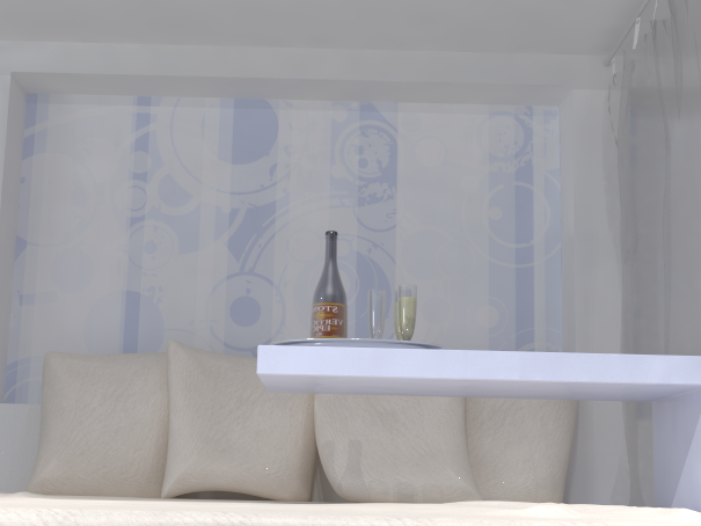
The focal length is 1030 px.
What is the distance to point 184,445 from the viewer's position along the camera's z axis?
3.18 meters

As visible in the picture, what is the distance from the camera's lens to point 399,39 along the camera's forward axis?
3654 mm

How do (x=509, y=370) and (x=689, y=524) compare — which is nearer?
(x=689, y=524)

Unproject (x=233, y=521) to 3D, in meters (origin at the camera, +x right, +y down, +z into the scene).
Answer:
(-0.17, 0.37, 1.43)

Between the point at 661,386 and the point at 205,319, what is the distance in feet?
6.12

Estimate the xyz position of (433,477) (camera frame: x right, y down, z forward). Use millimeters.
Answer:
(257, 662, 3136)

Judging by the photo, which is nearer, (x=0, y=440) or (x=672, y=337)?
(x=672, y=337)

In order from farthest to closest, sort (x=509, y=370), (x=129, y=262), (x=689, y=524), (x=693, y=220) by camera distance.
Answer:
(x=129, y=262) → (x=693, y=220) → (x=509, y=370) → (x=689, y=524)

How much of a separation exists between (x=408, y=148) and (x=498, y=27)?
1.87 feet

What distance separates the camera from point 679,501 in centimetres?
243

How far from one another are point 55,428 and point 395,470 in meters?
1.11

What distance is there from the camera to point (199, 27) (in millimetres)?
3582

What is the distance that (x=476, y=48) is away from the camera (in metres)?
3.71

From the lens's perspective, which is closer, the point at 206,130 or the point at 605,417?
the point at 605,417

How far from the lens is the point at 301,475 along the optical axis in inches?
129

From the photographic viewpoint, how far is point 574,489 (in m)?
3.41

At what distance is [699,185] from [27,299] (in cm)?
232

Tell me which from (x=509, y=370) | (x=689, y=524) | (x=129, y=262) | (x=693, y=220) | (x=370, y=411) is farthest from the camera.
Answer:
(x=129, y=262)

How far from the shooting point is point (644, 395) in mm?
2512

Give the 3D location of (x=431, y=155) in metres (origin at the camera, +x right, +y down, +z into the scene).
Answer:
(0.30, -0.40, 3.86)

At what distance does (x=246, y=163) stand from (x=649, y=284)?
153 centimetres

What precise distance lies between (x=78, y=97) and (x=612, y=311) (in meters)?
2.10

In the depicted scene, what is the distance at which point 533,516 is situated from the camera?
64.0 inches
